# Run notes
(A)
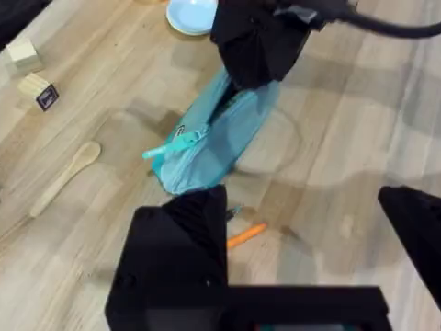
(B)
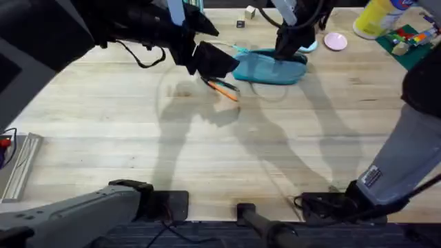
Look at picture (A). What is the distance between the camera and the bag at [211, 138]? 0.35 meters
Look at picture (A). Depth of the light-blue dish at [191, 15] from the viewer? 0.52 meters
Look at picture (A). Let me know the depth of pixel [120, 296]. 0.11 meters
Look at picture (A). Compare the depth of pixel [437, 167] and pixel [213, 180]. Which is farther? pixel [437, 167]
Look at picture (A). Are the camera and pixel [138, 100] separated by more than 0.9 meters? no
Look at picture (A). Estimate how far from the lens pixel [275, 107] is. 0.48 meters
